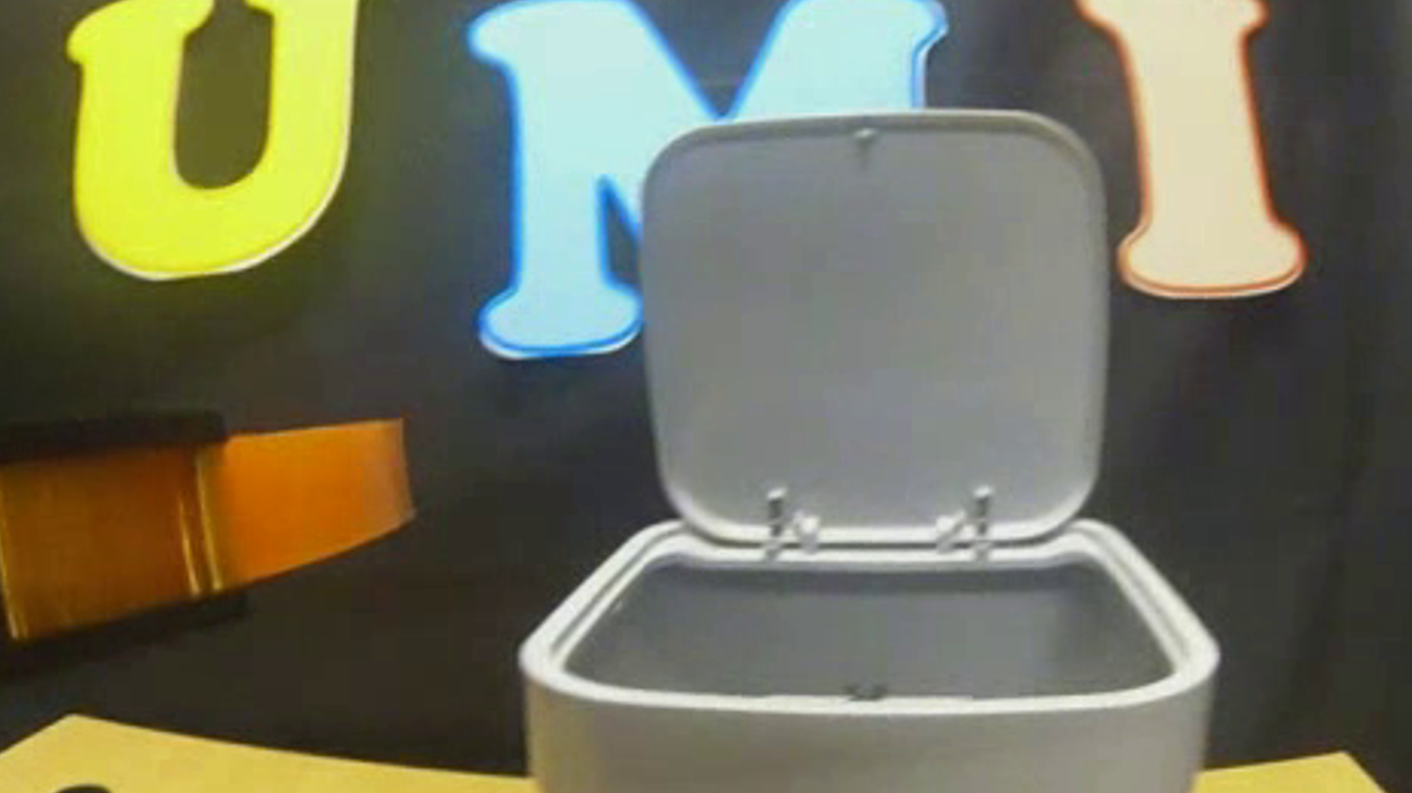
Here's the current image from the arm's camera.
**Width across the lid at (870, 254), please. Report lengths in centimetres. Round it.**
20

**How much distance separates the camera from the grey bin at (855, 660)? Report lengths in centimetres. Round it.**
44

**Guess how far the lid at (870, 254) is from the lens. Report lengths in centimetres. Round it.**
40

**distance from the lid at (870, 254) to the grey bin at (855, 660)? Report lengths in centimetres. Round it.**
21

